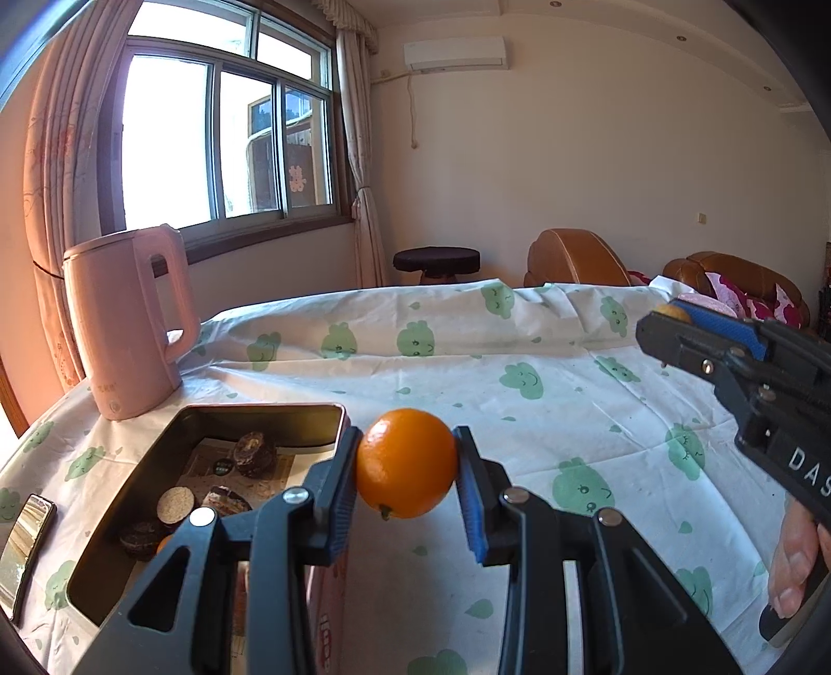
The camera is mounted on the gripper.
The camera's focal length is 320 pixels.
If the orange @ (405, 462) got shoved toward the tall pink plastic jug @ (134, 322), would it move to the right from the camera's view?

No.

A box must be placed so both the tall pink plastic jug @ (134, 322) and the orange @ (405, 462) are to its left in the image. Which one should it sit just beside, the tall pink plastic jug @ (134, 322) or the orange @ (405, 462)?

The orange.

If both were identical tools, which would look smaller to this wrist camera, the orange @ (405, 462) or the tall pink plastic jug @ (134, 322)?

The tall pink plastic jug.

